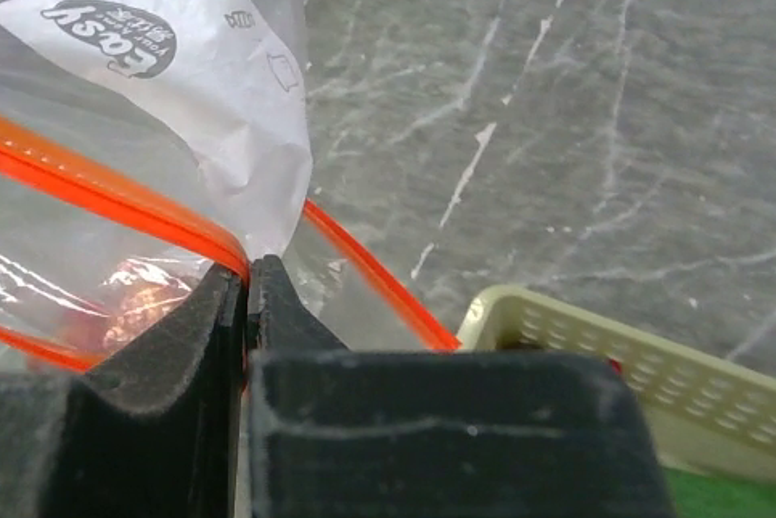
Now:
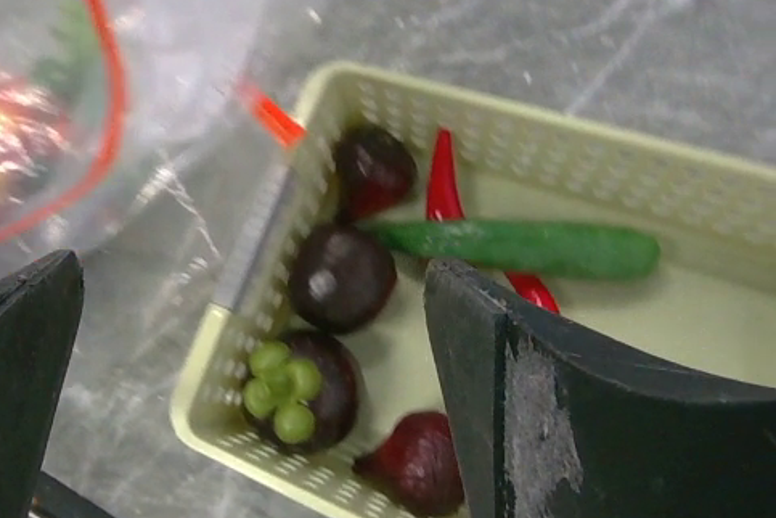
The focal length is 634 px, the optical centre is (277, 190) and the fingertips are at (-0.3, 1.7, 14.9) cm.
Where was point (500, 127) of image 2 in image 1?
[680, 372]
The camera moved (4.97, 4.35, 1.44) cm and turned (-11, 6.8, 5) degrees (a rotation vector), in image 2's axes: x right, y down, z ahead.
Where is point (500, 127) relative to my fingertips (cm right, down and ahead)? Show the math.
Same point in image 1: (680, 372)
Lens distortion: small
Corrected for the turn = (680, 372) rotated by (11, -6.8, -5) degrees = (579, 209)
Parallax in y = 209 - 127 = 82 px
Pixels from centre = 209 - 190 = 19 px
Depth = (focal length × move down - pixels from centre × move ahead) / parallax = (634 × 4.35 - 19 × 1.44) / 82 = (2757.9 - 27.36) / 82 = 2730.54 / 82 = 33.3 cm
Right of the camera = (x - centre x) × depth / focal length = (500 - 277) × 33.3 / 634 = 11.7 cm
Down from the camera = (y - centre y) × depth / focal length = (127 - 190) × 33.3 / 634 = -3.3 cm
Offset = (right, down, depth) - fingertips = (11.7, -3.3, 33.3) - (-0.3, 1.7, 14.9) = (12.0, -5.0, 18.4) cm
Between the fingers? no
